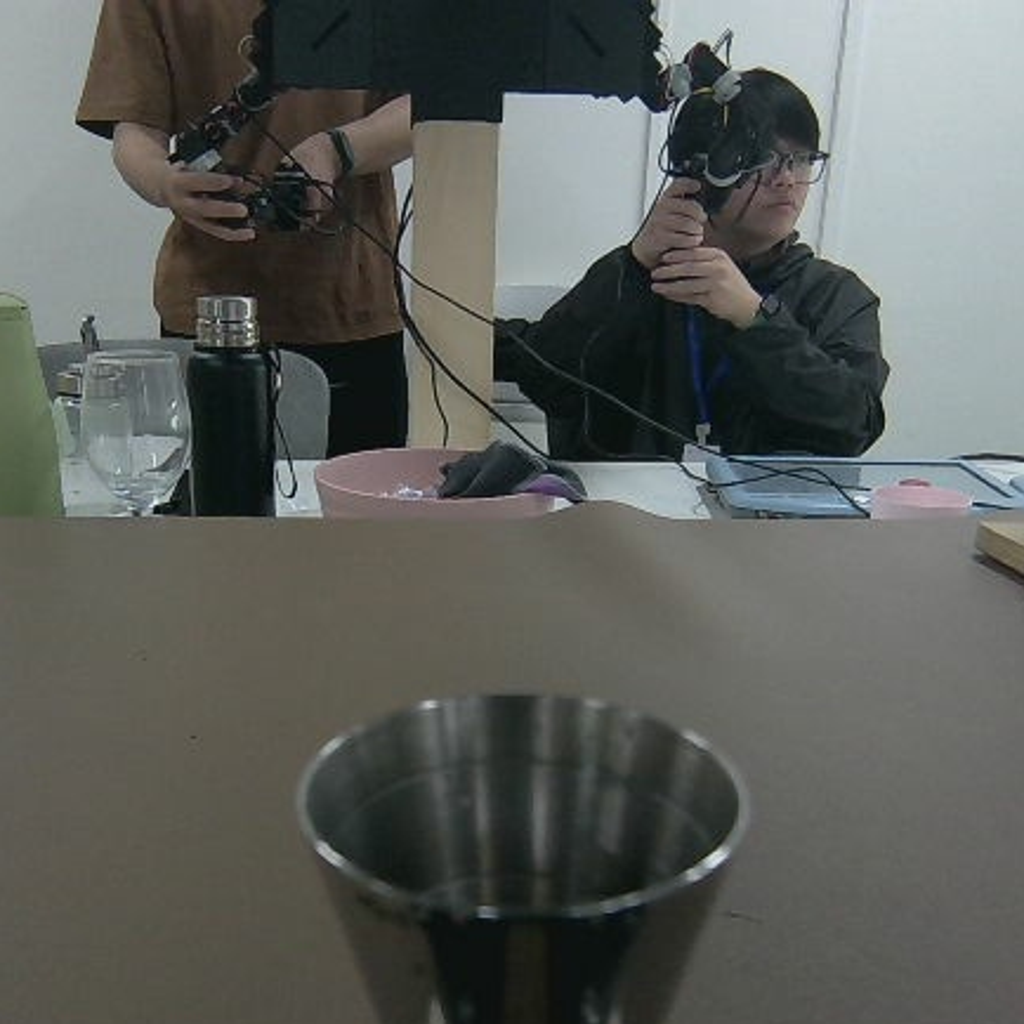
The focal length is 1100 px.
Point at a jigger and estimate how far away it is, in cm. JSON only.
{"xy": [527, 850], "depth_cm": 17.6}
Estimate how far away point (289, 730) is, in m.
0.408
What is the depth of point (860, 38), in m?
2.507
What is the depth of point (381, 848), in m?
0.170
